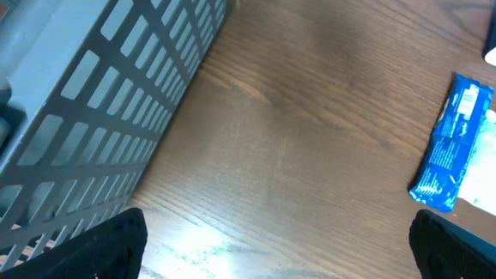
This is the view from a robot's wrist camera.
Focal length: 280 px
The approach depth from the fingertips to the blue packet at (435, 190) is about 0.218m.
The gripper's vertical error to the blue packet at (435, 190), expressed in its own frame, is 0.163m down.
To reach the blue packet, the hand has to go right.
